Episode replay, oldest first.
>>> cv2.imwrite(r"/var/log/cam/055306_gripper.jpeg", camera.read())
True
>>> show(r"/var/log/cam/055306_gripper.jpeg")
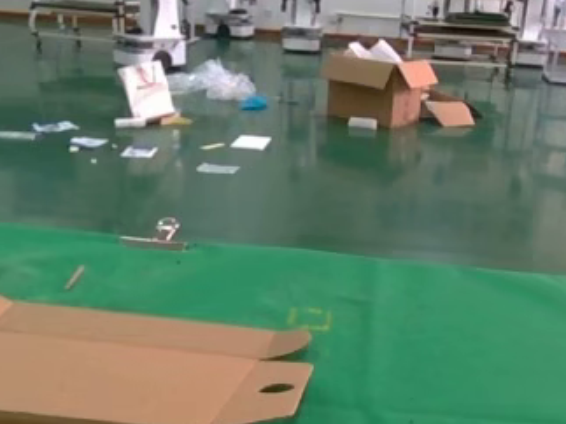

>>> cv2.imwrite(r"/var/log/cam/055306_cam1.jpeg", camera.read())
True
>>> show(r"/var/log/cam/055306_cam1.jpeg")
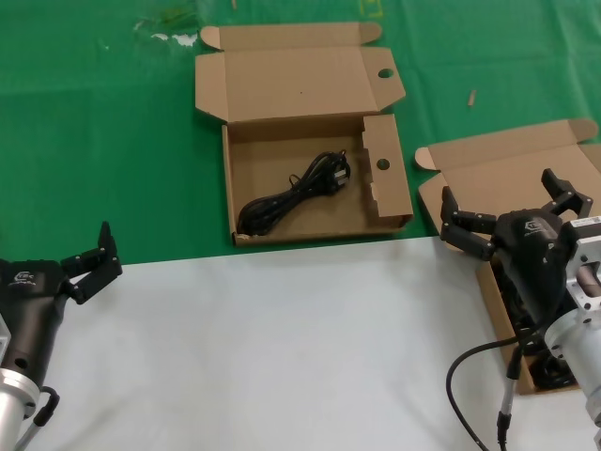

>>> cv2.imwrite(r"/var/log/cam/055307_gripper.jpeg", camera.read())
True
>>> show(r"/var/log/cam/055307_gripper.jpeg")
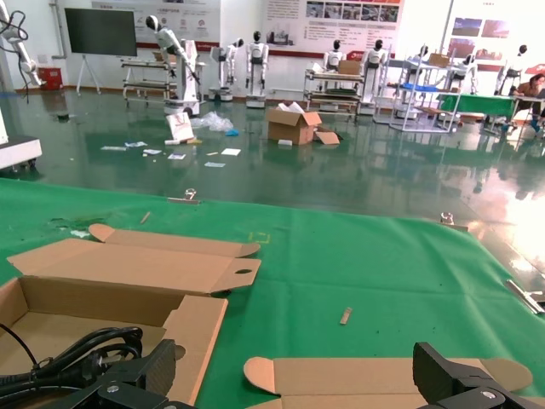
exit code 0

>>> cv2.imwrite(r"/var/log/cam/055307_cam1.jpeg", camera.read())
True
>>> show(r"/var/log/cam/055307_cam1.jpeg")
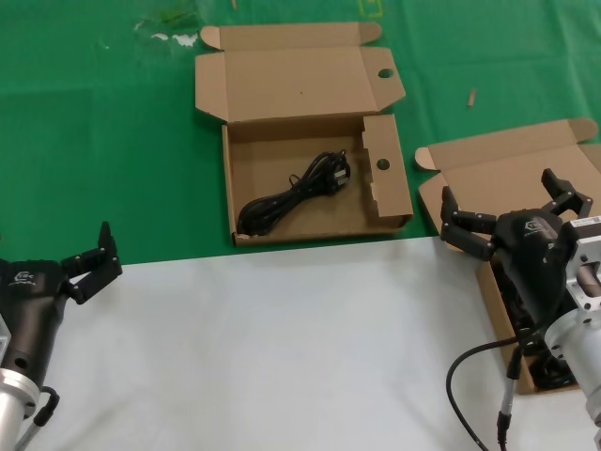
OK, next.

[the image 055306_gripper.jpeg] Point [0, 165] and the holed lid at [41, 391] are 3.08 m apart.
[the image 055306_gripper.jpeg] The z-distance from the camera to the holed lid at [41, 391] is 0.45 m.
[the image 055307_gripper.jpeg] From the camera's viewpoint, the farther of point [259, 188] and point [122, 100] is point [122, 100].
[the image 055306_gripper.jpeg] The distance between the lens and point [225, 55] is 5.66 m.
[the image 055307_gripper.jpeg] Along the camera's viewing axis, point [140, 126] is 4.37 m out.
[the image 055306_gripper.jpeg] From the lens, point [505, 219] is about 2.89 m away.
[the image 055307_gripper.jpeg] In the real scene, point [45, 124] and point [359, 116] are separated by 4.58 m, point to point.
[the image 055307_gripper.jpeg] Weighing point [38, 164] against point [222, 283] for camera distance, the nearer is point [222, 283].
